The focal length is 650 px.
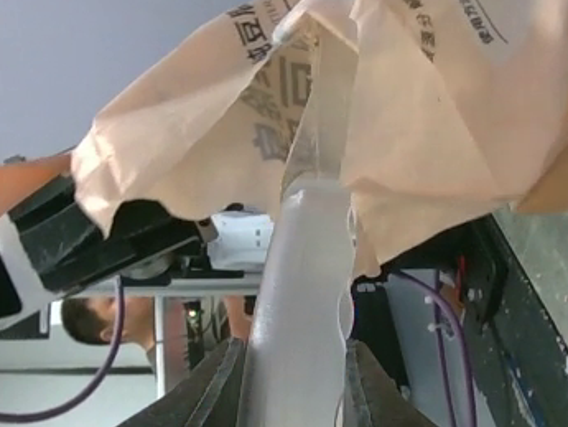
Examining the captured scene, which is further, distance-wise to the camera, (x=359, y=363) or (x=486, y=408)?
(x=486, y=408)

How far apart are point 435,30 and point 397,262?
0.39 m

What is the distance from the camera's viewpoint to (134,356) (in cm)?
364.4

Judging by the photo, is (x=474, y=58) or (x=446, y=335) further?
(x=446, y=335)

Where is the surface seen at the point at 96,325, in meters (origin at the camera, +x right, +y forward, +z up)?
(-0.436, 1.513, -0.262)

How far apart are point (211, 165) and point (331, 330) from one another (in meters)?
0.11

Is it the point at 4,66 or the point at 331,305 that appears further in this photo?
the point at 4,66

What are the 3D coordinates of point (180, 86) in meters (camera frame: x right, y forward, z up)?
(-0.039, 0.252, 0.047)

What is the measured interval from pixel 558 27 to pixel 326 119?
0.226ft

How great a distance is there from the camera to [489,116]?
17.9cm

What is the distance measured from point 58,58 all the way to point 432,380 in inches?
21.70

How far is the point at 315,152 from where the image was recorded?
0.18 metres

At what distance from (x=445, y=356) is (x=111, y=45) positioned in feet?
1.66

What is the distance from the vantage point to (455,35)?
17.7cm

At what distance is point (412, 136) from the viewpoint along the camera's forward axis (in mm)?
183

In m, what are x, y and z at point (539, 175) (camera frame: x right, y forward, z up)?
(0.074, 0.184, 0.011)

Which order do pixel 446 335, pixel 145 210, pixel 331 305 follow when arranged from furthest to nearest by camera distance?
pixel 446 335
pixel 145 210
pixel 331 305

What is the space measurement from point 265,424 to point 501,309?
39.5cm

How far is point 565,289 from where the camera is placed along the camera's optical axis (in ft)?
1.25

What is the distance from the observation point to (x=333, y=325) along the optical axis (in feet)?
0.46

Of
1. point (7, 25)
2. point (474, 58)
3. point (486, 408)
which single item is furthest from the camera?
point (7, 25)

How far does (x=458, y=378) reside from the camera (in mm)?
567

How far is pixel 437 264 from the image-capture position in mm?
553
